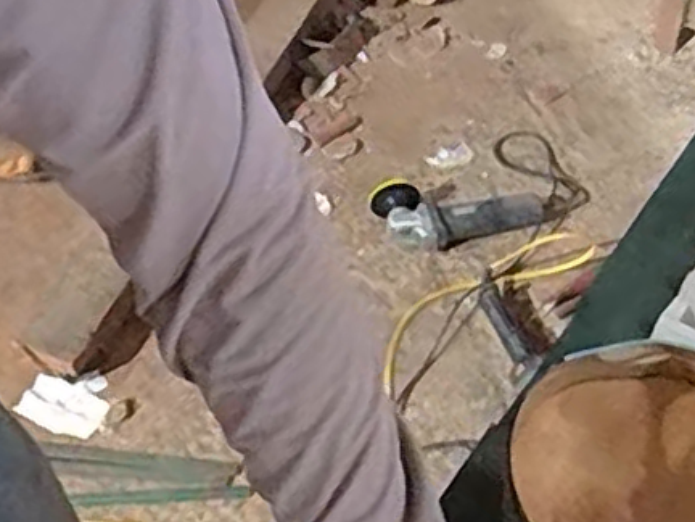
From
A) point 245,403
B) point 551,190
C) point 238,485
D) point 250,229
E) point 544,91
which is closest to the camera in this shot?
point 250,229

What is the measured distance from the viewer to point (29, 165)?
174.4cm

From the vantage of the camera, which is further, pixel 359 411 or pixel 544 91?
pixel 544 91

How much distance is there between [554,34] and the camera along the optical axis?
6.342 ft

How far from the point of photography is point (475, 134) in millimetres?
1761

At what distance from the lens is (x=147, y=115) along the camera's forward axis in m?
0.284

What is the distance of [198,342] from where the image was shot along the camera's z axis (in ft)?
1.236

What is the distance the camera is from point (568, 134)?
1.758 meters

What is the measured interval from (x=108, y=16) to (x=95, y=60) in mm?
13

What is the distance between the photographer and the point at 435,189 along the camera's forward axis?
1666 millimetres

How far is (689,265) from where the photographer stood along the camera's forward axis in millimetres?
609

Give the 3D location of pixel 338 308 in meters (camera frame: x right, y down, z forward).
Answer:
(-0.003, 0.018, 0.370)

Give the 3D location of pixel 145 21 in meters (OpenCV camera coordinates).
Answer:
(-0.057, -0.068, 0.268)

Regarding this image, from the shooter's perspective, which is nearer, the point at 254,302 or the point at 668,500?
the point at 254,302

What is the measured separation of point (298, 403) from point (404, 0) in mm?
1784

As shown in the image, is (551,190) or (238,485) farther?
(551,190)

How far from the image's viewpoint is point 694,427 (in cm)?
50.2

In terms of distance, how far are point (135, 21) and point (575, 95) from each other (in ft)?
5.474

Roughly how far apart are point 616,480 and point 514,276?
1032 millimetres

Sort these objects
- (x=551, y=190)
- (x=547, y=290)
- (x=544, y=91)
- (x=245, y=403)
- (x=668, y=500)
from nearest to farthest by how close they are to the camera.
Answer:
(x=245, y=403), (x=668, y=500), (x=547, y=290), (x=551, y=190), (x=544, y=91)

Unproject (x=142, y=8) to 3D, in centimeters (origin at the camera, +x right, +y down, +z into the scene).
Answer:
(-5.7, -7.1, 26.5)

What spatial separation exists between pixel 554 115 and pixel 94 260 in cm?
90.2

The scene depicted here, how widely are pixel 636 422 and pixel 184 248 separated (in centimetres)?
29.2
